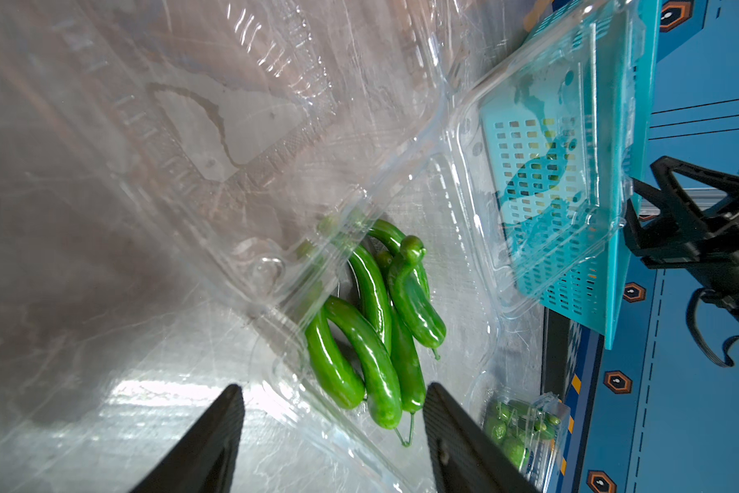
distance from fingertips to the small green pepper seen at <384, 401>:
6.9 cm
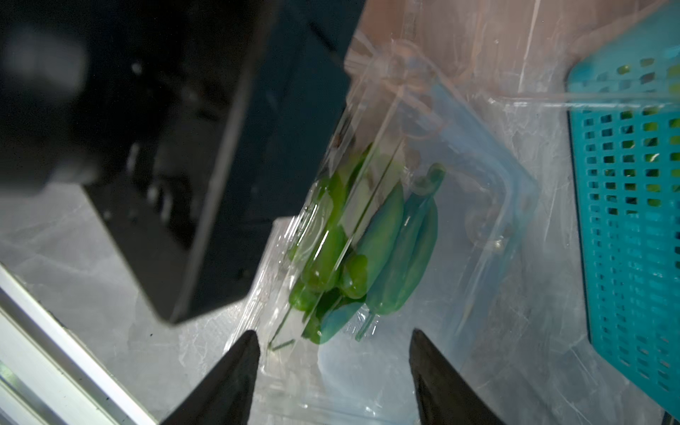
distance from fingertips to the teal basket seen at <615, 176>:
26.9 cm
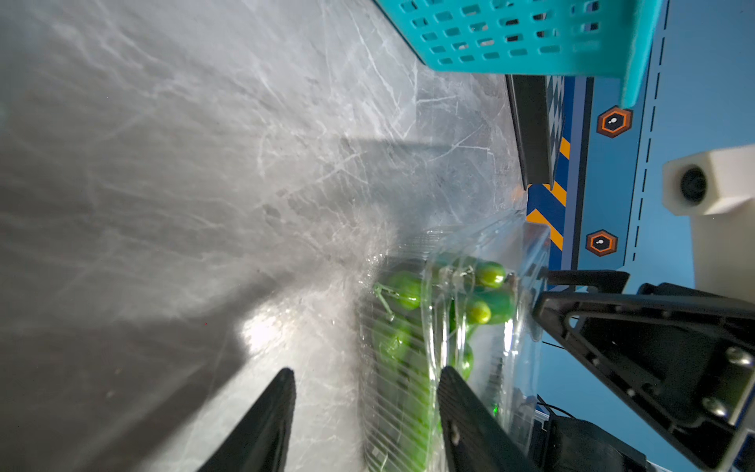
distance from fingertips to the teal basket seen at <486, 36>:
15.6 cm
